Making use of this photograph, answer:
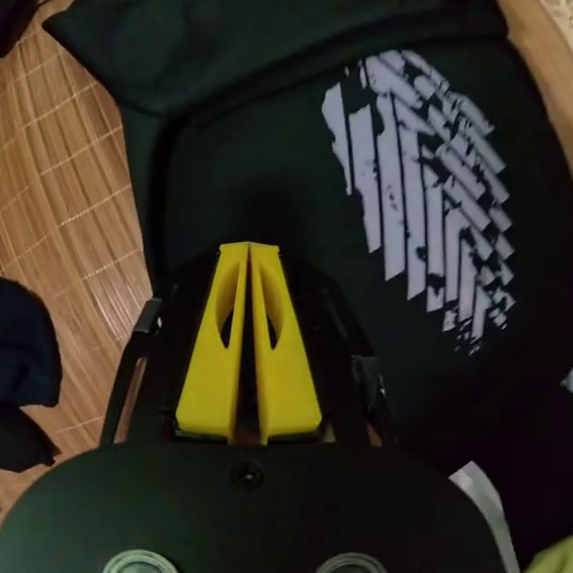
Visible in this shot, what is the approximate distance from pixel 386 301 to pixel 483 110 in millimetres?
248

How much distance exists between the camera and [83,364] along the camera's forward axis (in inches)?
8.98

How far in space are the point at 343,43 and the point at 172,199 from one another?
216 mm

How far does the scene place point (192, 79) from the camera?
0.186 metres

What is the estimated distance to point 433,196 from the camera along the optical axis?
0.251 m

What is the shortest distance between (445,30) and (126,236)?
0.410 m

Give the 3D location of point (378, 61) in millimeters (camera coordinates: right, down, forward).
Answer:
(98, -215, 220)

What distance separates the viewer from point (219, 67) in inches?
7.43

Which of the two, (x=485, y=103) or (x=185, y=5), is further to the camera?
(x=485, y=103)

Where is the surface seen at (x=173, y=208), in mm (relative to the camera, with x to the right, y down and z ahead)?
(-93, -64, 219)

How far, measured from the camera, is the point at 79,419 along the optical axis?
0.236m

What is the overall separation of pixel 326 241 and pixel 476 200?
17.5cm

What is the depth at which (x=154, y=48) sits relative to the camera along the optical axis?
0.571ft

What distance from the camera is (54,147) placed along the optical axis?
0.190m

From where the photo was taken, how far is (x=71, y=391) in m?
0.230

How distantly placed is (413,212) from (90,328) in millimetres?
319

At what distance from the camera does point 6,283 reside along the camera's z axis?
0.198m

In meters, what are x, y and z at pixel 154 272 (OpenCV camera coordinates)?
(-0.109, -0.010, 0.221)

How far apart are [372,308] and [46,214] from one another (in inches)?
12.48

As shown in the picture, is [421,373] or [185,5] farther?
[421,373]
